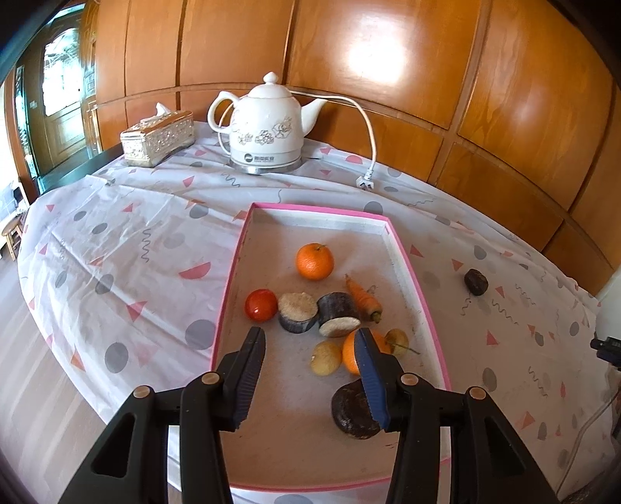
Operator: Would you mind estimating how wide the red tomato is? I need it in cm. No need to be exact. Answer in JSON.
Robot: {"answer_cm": 3}
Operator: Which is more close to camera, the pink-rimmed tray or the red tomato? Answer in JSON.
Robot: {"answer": "pink-rimmed tray"}
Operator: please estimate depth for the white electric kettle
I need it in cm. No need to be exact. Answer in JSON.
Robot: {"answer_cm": 36}
